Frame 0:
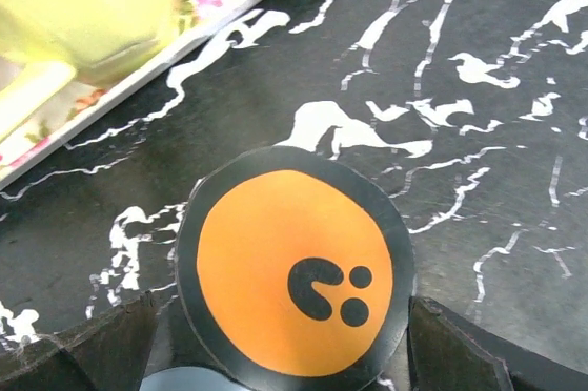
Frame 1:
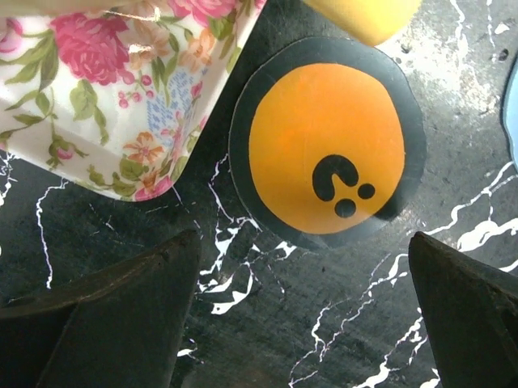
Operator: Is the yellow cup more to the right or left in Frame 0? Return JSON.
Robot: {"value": "left"}
